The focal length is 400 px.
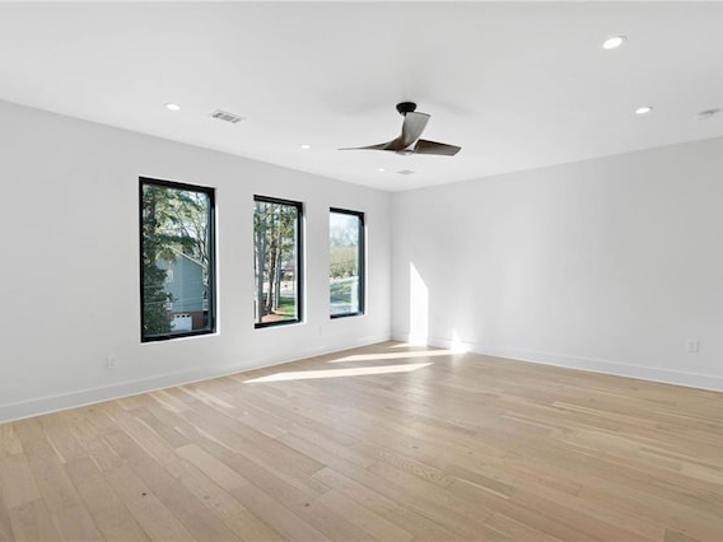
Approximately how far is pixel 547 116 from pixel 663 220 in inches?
84.8

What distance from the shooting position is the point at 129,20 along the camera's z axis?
215cm

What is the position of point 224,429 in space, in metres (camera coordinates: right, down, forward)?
(-1.08, 1.25, 3.12)

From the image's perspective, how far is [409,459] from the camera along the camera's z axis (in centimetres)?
268

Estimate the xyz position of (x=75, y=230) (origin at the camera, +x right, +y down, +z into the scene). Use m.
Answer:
(-2.60, -0.36, 3.56)

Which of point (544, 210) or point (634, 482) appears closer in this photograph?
point (634, 482)

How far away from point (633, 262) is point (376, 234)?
11.9 feet

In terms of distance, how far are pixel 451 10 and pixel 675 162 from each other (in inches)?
150

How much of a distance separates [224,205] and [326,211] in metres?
1.65

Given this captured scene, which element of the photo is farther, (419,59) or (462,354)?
(462,354)

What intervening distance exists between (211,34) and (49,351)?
3.00 meters

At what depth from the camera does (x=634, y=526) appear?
2.02 metres

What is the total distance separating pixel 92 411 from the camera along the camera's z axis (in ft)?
11.3

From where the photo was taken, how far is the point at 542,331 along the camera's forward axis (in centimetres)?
542

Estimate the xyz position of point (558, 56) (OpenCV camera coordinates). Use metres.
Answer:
(1.25, -1.36, 2.56)

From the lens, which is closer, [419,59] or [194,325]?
[419,59]

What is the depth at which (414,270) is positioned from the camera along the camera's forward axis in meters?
6.77

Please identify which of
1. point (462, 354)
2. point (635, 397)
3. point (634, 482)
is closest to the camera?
point (634, 482)

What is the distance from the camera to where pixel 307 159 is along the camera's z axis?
194 inches

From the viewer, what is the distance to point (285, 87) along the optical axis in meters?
2.96

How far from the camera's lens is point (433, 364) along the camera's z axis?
5312 millimetres

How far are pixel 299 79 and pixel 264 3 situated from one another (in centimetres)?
82

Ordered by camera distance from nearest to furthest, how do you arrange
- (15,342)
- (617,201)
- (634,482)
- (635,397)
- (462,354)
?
(634,482) → (15,342) → (635,397) → (617,201) → (462,354)
